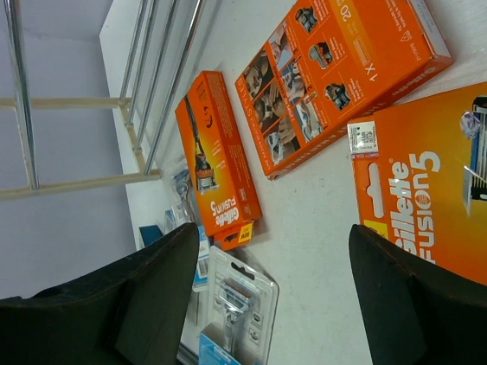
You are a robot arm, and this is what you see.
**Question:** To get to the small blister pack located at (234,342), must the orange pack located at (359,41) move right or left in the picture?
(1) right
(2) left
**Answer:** (2)

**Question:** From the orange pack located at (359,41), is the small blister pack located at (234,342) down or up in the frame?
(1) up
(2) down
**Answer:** (2)

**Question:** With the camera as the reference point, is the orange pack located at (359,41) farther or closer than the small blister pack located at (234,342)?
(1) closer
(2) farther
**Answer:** (1)

